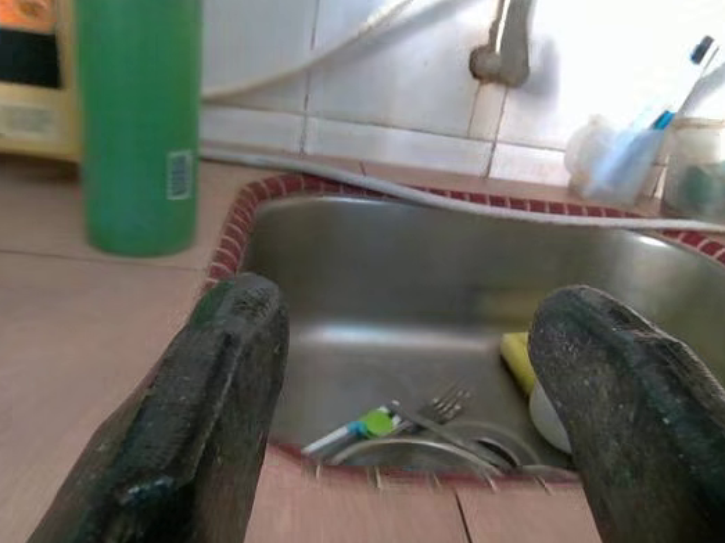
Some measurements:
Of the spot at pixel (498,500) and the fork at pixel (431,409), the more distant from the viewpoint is the fork at pixel (431,409).
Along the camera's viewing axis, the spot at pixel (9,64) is 32.1 cm out.
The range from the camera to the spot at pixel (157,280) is 28.3 cm.
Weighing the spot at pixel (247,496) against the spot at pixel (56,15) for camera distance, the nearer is the spot at pixel (247,496).
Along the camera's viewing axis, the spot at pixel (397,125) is 54.3 cm out.
